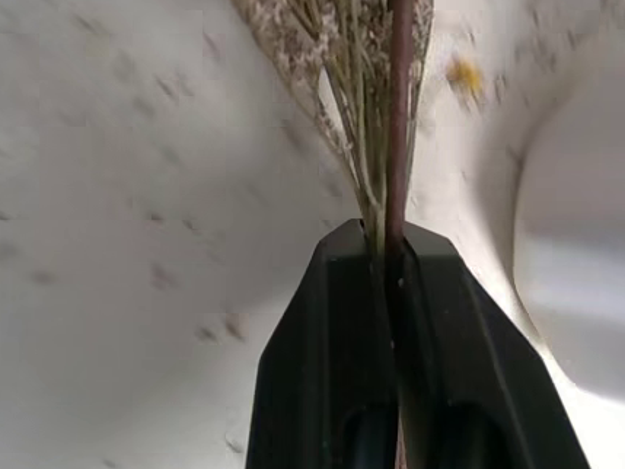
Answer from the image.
lens-to-pixel <21, 296> distance: 9 cm
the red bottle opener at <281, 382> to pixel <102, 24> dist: red bottle opener not visible
the stems at <394, 140> distance to camera: 8 cm
range pixel <603, 70> to pixel <57, 171>: 14 cm
